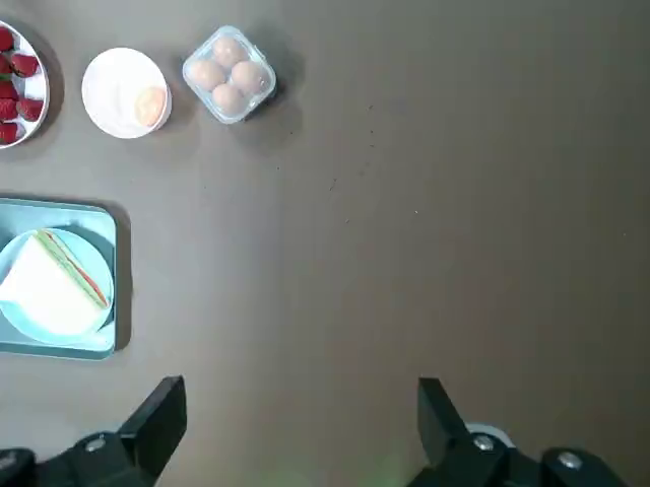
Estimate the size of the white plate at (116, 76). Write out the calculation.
Physical span ~ 12.0 cm
Opposite edges: (86, 111), (163, 75)
Apparent span = sqrt((163 - 86)**2 + (111 - 75)**2) = 85 px
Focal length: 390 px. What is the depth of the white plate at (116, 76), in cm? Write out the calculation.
Distance = focal length * physical span / apparent span = 390 * 12.0 / 85 = 55.1 cm
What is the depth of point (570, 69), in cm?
56.1
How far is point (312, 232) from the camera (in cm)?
60.6
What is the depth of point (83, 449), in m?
0.092
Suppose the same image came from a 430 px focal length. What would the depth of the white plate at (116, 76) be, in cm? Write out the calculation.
Distance = focal length * physical span / apparent span = 430 * 12.0 / 85 = 60.7 cm
